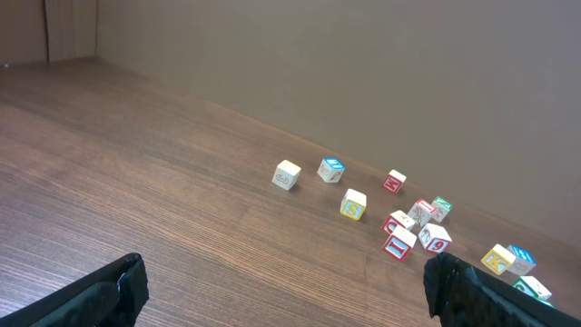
Operator: is the yellow-faced cube at (354, 203) left or right of the green-faced cube at (527, 282) in this picture?
Robot: left
Operator: If the fingers spread to 0.7 inches, is the yellow-faced cube at (354, 203) narrow enough for them? Yes or no?
Robot: no
Operator: To land on the green-faced cube at (527, 282), should the yellow-faced cube at (354, 203) move up or down on screen?
Robot: down
